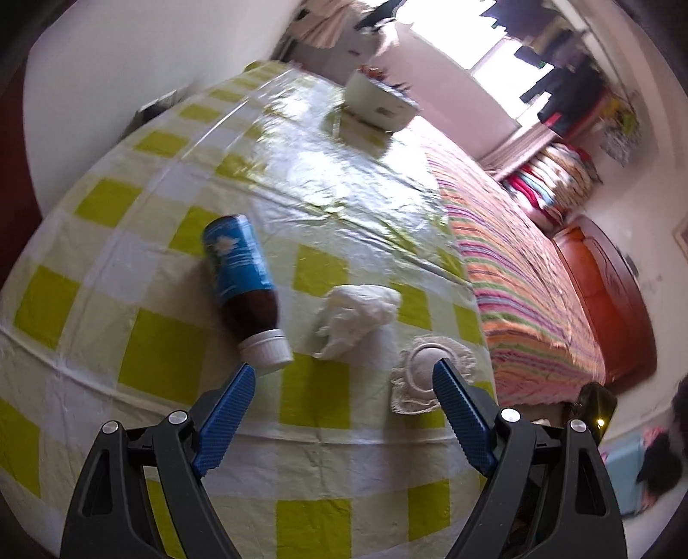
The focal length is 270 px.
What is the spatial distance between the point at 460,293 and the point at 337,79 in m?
2.034

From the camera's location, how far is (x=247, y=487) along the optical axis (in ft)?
0.411

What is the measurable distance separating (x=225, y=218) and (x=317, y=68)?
209.4cm

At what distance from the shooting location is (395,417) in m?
0.210

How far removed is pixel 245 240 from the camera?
0.174 metres

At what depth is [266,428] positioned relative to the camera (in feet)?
0.508

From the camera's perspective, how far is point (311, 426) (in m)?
0.171

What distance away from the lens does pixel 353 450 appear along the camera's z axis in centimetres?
17.6

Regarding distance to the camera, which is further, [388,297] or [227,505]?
[388,297]

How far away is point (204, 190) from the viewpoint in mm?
226

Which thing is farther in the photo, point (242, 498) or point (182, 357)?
point (182, 357)

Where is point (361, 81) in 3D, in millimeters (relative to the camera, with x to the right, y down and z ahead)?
(46, -529, 506)

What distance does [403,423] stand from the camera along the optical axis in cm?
21.1

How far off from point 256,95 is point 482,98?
9.006ft

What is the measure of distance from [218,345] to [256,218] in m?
0.134

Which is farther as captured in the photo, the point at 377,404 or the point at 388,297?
the point at 388,297

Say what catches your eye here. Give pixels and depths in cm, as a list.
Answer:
- white basket (379, 101): 53.5 cm
- brown bottle (243, 288): 15.6 cm
- striped bed (525, 275): 62.9 cm
- green-checked table (310, 396): 18.4 cm
- crumpled white tissue (355, 314): 20.0 cm

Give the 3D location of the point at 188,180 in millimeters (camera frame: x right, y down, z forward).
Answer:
(-160, -115, 222)
